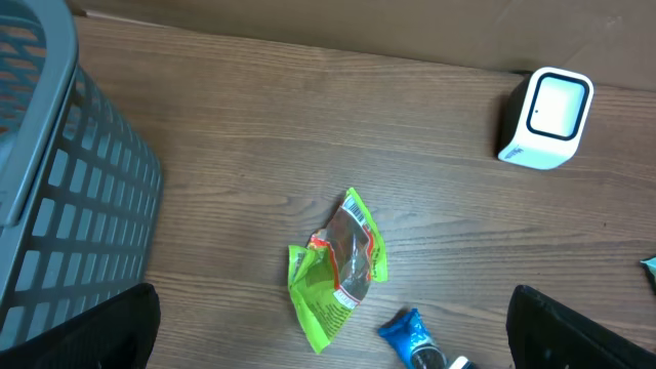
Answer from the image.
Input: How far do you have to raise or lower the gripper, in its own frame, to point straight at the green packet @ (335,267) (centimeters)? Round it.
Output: down: 20 centimeters
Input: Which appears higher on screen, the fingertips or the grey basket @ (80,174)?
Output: the grey basket @ (80,174)
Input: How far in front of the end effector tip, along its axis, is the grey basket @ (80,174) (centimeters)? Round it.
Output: 18 centimeters
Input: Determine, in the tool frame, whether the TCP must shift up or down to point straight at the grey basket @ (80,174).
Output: down
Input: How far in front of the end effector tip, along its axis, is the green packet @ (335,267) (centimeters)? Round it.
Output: 25 centimeters
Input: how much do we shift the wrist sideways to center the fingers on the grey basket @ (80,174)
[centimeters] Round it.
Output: left: 21 centimeters
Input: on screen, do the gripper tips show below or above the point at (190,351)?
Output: above
